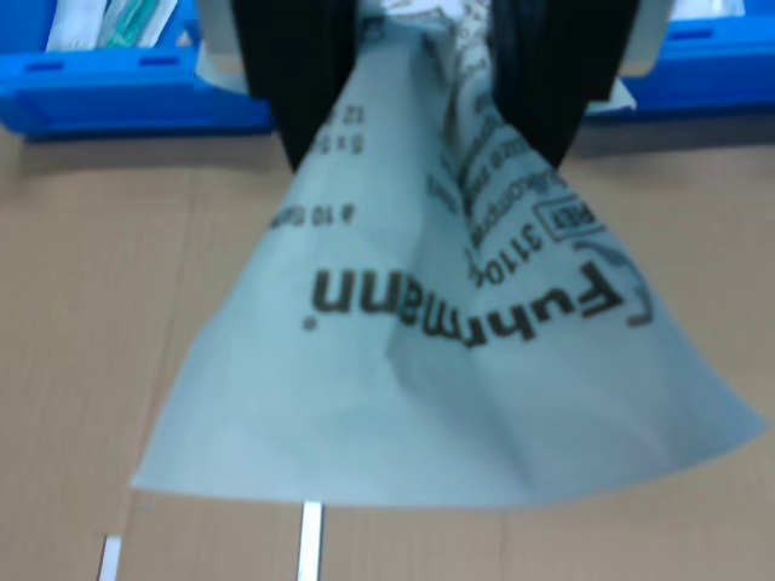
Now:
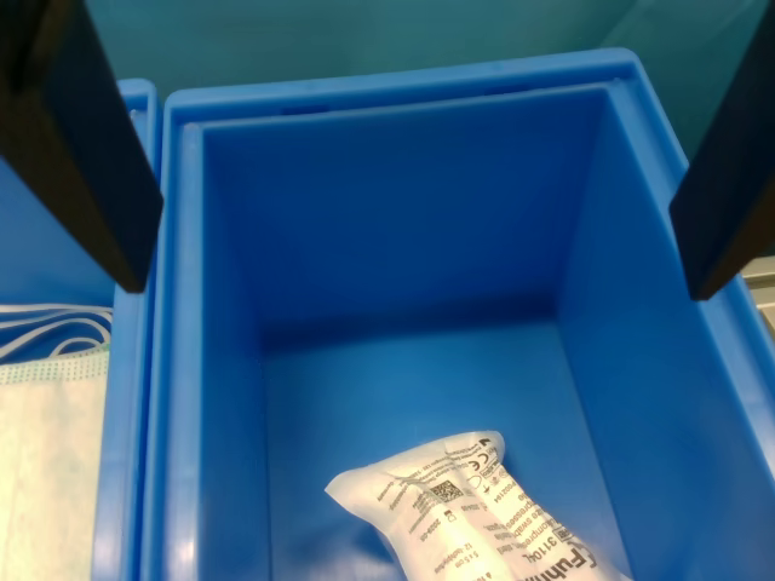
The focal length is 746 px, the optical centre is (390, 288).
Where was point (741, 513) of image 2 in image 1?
out of view
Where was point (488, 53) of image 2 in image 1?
out of view
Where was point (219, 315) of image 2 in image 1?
out of view
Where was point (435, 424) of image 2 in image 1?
out of view
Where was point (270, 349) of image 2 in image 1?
out of view
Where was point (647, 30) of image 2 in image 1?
out of view
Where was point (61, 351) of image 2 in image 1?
out of view
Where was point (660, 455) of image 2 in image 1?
out of view
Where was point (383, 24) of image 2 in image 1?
out of view
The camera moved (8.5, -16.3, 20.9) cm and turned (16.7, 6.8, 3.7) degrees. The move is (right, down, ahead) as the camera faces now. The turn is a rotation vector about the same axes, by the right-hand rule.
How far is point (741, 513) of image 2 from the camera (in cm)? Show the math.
In image 1: out of view, so can't triangulate
Depth ≈ 18.9 cm
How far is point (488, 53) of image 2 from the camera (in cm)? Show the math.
In image 1: out of view, so can't triangulate
Depth ≈ 36.4 cm
